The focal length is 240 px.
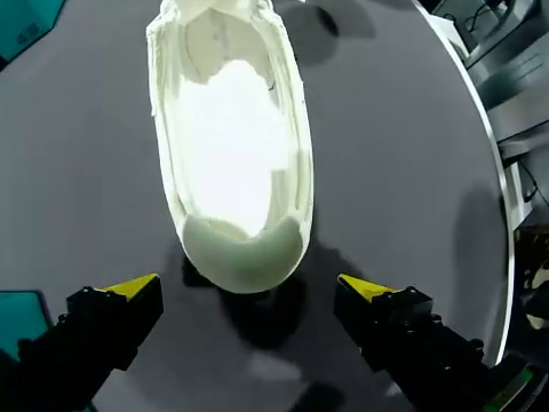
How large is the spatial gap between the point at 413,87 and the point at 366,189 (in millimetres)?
150

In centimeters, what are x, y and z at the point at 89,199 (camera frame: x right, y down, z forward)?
(-17.2, -0.3, 17.8)

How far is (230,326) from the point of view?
0.19 m

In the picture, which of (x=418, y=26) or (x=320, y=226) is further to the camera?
(x=418, y=26)

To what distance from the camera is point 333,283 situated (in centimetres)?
19.8

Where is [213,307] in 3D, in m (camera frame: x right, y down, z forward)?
(-0.050, 0.085, 0.185)

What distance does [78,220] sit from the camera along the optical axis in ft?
0.57

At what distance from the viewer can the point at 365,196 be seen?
0.681 ft

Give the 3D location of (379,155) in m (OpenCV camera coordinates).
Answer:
(0.101, -0.047, 0.213)

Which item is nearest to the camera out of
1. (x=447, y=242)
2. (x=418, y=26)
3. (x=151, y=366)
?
(x=151, y=366)

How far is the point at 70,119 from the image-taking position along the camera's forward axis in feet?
0.59

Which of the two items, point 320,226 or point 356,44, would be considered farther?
point 356,44

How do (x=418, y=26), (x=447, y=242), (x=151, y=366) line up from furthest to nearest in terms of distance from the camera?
(x=418, y=26), (x=447, y=242), (x=151, y=366)

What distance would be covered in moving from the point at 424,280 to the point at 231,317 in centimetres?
19.4

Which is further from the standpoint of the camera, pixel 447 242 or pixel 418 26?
pixel 418 26

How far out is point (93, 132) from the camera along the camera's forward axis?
183 mm

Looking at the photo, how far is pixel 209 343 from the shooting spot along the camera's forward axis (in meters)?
0.18

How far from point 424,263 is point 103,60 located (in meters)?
0.42

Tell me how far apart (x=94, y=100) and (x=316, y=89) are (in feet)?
0.76

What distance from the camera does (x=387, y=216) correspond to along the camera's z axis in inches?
8.21

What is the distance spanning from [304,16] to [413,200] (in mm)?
240

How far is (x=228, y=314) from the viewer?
0.611 ft

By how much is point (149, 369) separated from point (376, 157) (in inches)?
11.81
